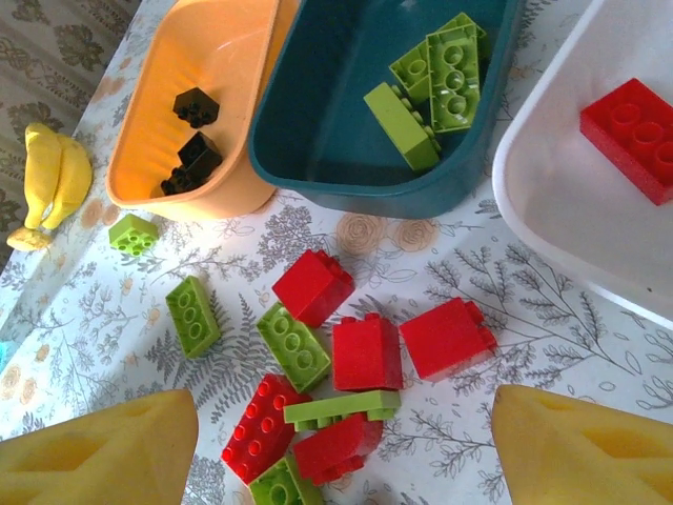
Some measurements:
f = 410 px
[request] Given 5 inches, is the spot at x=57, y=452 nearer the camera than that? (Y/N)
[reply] Y
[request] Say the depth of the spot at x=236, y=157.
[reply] 11.5 inches
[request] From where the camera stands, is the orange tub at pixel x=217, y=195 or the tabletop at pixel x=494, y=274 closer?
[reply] the tabletop
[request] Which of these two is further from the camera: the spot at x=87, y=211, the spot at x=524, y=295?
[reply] the spot at x=87, y=211
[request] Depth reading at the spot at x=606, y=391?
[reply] 8.0 inches
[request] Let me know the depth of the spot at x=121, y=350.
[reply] 14.9 inches
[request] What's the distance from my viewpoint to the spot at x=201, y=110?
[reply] 16.1 inches
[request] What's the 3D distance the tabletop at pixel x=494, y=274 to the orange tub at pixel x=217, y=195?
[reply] 8.0 inches
